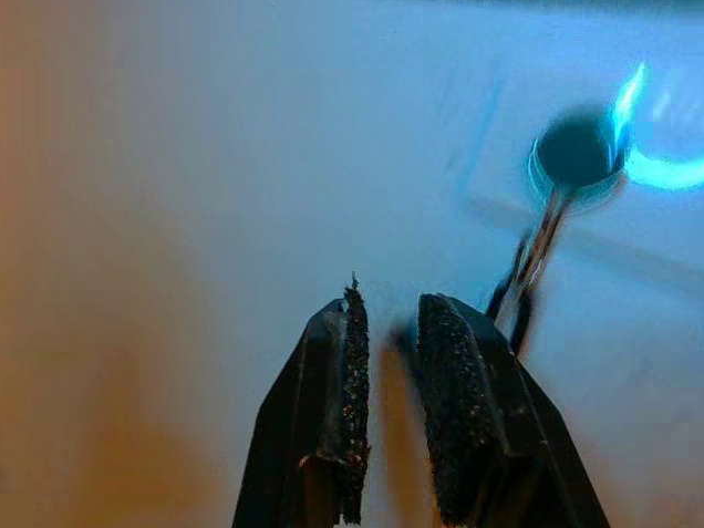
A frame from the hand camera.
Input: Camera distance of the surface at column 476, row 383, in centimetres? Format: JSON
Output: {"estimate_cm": 7.5}
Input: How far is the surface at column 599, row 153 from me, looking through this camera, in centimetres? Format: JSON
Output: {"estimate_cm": 10.7}
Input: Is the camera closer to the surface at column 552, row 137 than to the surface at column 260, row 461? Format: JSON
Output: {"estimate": false}
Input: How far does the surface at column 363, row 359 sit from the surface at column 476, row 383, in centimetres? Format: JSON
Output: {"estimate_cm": 2.3}
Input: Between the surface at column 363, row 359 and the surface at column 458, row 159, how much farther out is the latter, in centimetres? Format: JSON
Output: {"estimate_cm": 3.8}
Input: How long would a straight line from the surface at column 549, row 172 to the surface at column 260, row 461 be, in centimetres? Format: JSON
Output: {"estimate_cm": 9.3}
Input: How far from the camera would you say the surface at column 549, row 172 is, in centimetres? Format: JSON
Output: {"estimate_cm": 11.2}
